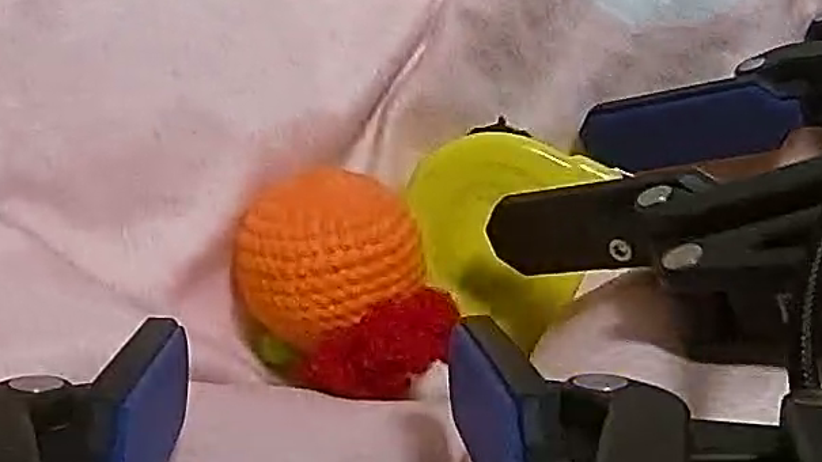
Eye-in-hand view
Operator: Cutting away the image from the bottom up, is the orange crocheted ball gone before the red tuft?
Robot: No.
Operator: Ranking the objects by how close they appear to the image's bottom edge, closest first, does the orange crocheted ball rank above the red tuft?
Robot: No.
